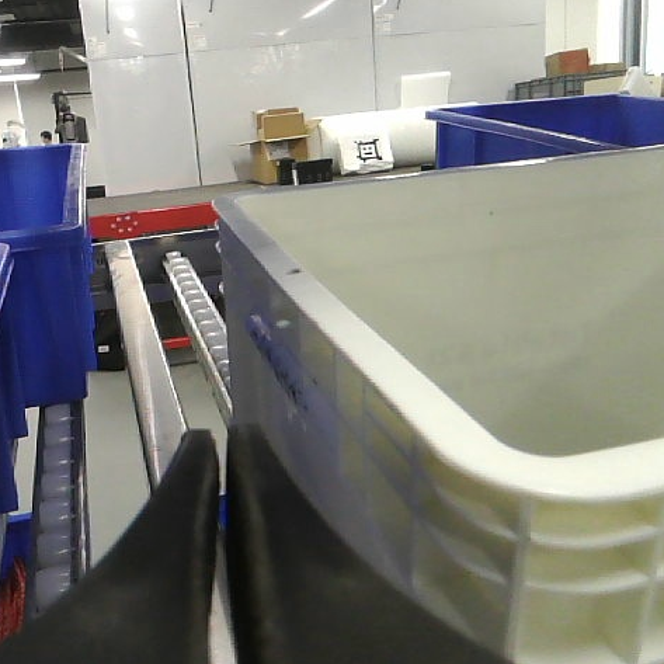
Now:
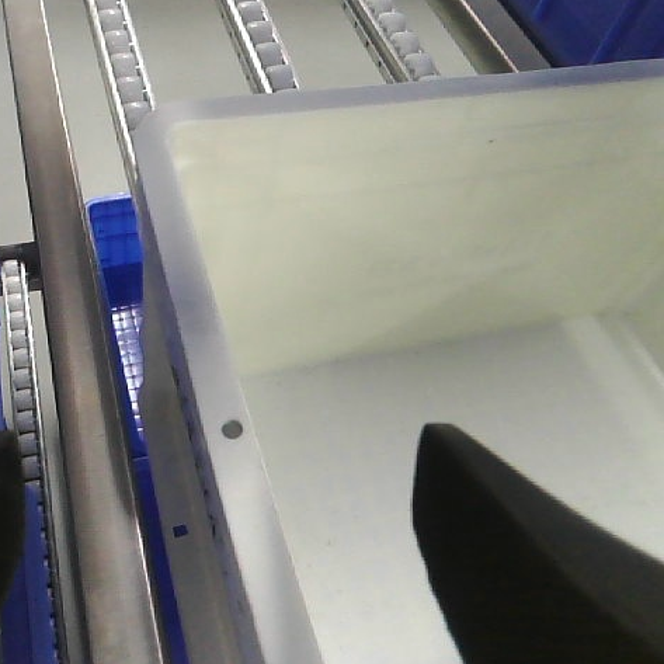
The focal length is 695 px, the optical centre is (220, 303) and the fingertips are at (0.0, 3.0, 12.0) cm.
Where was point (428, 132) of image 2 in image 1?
[435, 204]
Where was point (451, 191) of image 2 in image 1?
[472, 262]
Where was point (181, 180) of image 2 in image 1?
[252, 218]
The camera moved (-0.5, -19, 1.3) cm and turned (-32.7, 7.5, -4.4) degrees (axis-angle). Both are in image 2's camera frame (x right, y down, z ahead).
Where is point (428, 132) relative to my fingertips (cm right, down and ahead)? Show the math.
Same point in image 1: (435, 204)
Lens distortion: small
Corrected for the turn = (435, 204) rotated by (32.7, -7.5, 4.4) degrees = (410, -261)
Disparity in y = -261 - 132 = -393 px
Pixels from centre = -261 - 303 = -564 px
Depth = (focal length × move down - pixels from centre × move ahead) / disparity = (695 × (-19) - (-564) × 1.3) / (-393) = (-13205 - (-733.2)) / (-393) = -12471.8 / (-393) = 31.7 cm
Right of the camera = (x - centre x) × depth / focal length = (428 - 220) × 31.7 / 695 = 9.5 cm
Down from the camera = (y - centre y) × depth / focal length = (132 - 303) × 31.7 / 695 = -7.8 cm
Offset = (right, down, depth) - fingertips = (9.5, -7.8, 31.7) - (0.0, 3.0, 12.0) = (9.5, -10.8, 19.7) cm
Between the fingers? no
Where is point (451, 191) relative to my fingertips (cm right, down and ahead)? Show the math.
Same point in image 1: (472, 262)
Lens distortion: small
Corrected for the turn = (472, 262) rotated by (32.7, -7.5, 4.4) degrees = (434, -168)
Disparity in y = -168 - 191 = -359 px
Pixels from centre = -168 - 303 = -471 px
Depth = (focal length × move down - pixels from centre × move ahead) / disparity = (695 × (-19) - (-471) × 1.3) / (-359) = (-13205 - (-612.3)) / (-359) = -12592.7 / (-359) = 35.1 cm
Right of the camera = (x - centre x) × depth / focal length = (451 - 220) × 35.1 / 695 = 11.7 cm
Down from the camera = (y - centre y) × depth / focal length = (191 - 303) × 35.1 / 695 = -5.7 cm
Offset = (right, down, depth) - fingertips = (11.7, -5.7, 35.1) - (0.0, 3.0, 12.0) = (11.7, -8.7, 23.1) cm
Between the fingers? no
